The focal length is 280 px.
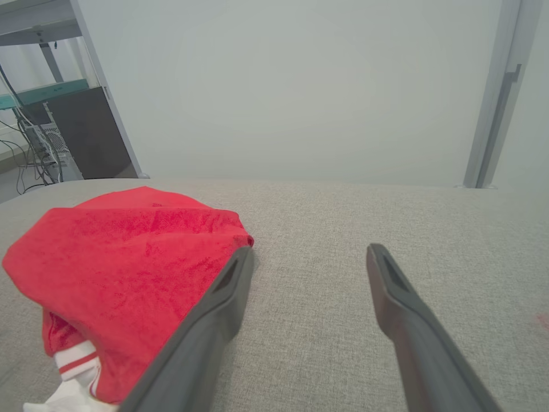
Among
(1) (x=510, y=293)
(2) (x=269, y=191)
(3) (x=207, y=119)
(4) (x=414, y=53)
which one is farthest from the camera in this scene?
(3) (x=207, y=119)

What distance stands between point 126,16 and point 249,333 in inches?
32.83

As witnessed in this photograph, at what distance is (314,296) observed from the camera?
0.23 metres

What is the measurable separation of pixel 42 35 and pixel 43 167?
1.774 ft

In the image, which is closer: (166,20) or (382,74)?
(382,74)

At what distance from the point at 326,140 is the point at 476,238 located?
1.625 feet

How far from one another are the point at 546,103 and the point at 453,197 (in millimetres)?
411

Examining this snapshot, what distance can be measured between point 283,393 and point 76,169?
1612 mm

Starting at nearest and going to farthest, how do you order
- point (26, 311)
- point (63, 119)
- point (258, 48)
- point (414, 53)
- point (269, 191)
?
point (26, 311) < point (269, 191) < point (414, 53) < point (258, 48) < point (63, 119)

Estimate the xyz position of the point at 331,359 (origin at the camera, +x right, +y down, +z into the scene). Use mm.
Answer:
(37, 103, 177)

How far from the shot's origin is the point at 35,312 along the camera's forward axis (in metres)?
0.26

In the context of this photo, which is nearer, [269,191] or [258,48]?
[269,191]

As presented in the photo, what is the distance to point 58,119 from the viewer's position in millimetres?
1294

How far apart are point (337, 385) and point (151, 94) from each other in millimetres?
860

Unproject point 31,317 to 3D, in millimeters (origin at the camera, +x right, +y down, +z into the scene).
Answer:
(-214, 99, 257)

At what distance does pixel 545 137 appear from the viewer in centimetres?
54.5

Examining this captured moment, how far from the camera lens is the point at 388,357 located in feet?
0.56

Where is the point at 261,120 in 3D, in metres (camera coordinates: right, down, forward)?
(-0.032, -0.219, 0.750)

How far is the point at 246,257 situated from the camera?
0.10 metres

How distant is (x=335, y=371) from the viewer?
17.1 centimetres

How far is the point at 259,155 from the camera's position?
0.80 metres

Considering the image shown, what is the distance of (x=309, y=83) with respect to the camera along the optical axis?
0.67m

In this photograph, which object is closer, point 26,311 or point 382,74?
point 26,311
